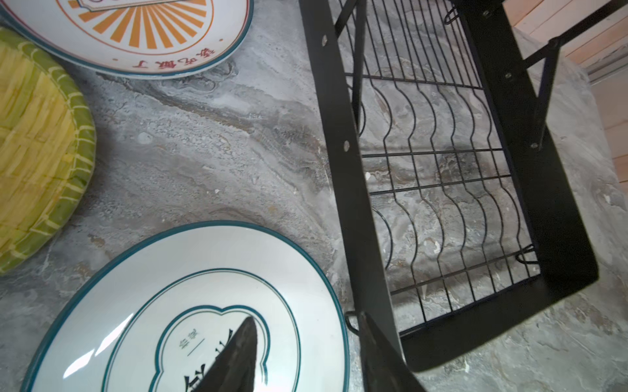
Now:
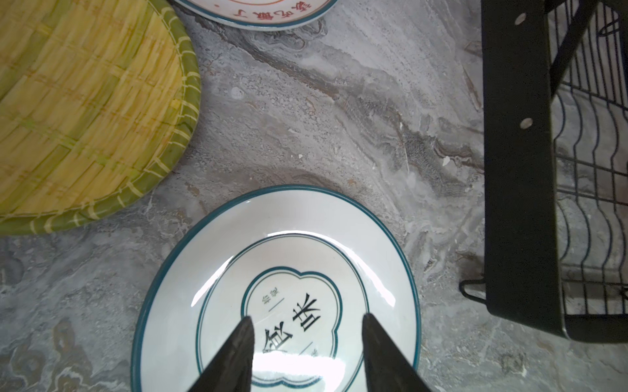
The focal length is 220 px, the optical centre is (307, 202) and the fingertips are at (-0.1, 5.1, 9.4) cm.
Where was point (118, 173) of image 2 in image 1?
[1, 236]
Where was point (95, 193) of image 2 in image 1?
out of view
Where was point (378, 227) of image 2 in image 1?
[296, 251]
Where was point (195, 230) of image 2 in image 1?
[91, 284]
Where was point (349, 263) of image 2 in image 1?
[274, 290]
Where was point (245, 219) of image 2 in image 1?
[152, 263]
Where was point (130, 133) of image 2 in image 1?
[17, 193]
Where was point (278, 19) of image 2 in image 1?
[181, 67]
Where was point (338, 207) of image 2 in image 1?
[253, 238]
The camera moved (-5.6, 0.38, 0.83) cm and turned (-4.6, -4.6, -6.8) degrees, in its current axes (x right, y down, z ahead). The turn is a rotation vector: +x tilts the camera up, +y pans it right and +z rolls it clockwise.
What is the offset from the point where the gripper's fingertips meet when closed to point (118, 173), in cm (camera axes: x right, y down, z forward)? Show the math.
Match in image 1: (1, 236)
Lens distortion: small
With the camera's turn undone = (1, 236) rotated by (4.6, 4.6, 6.8) degrees = (48, 184)
Disparity in x = 48 - 118 = -70 px
Pixels from centre = 48 - 307 = -259 px
Depth = (focal length * move right - pixels from centre * move ahead) / disparity = (220 * (-5.6) - (-259) * 0.83) / (-70) = (-1232 - (-214.97)) / (-70) = -1017.03 / (-70) = 14.5 cm
Right of the camera = (x - centre x) * depth / focal length = (118 - 307) * 14.5 / 220 = -12.5 cm
Down from the camera = (y - centre y) * depth / focal length = (173 - 202) * 14.5 / 220 = -1.9 cm
Offset = (right, down, depth) - fingertips = (-12.5, -1.9, 14.5) - (-0.1, 5.1, 9.4) = (-12.4, -7.0, 5.1) cm
Is that point where the fingertips would close? no
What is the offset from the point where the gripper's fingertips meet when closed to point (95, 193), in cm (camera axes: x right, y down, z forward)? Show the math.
Match in image 1: out of view, so can't triangulate
Estimated depth ~ 13.5 cm
Right of the camera = (x - centre x) * depth / focal length = (95 - 307) * 13.5 / 220 = -13.0 cm
Down from the camera = (y - centre y) * depth / focal length = (193 - 202) * 13.5 / 220 = -0.6 cm
Offset = (right, down, depth) - fingertips = (-13.0, -0.6, 13.5) - (-0.1, 5.1, 9.4) = (-12.9, -5.7, 4.1) cm
Is that point where the fingertips would close? no
